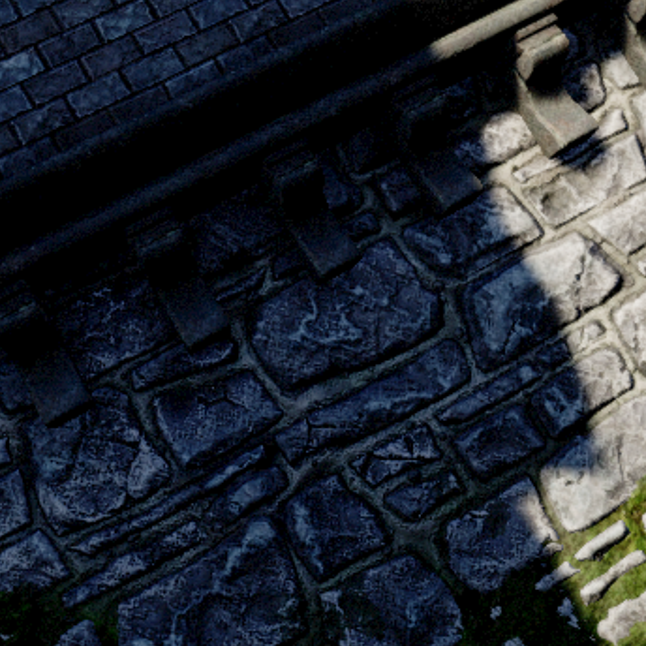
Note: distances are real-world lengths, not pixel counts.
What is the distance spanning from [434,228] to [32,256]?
107 inches

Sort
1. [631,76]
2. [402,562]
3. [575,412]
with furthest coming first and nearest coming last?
[631,76] > [575,412] > [402,562]

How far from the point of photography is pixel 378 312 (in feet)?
14.0

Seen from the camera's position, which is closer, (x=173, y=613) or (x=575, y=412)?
(x=173, y=613)

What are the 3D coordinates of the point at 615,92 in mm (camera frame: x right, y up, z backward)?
(2146, 1692, -5037)

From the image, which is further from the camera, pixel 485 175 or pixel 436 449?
pixel 485 175

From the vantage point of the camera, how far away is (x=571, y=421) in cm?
439

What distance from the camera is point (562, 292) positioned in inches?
181

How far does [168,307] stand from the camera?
3836mm

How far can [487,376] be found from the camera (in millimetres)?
4331

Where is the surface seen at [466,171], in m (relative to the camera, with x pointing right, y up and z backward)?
(0.96, 1.02, -4.45)

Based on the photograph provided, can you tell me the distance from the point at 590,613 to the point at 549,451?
109 centimetres

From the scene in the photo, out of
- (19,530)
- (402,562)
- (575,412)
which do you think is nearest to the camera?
(19,530)

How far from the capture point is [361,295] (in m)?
4.27

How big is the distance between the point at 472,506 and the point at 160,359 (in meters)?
2.31

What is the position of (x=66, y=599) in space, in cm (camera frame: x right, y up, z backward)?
(-160, -173, -343)

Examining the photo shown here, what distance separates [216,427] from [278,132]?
76.0 inches

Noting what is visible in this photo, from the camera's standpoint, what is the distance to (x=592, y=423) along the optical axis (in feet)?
14.5

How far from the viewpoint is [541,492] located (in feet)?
13.9

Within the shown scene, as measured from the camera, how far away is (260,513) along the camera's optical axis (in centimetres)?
380

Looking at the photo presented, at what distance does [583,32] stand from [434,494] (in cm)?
369

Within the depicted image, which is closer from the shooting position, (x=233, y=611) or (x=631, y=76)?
(x=233, y=611)

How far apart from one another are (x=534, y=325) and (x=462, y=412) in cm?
82
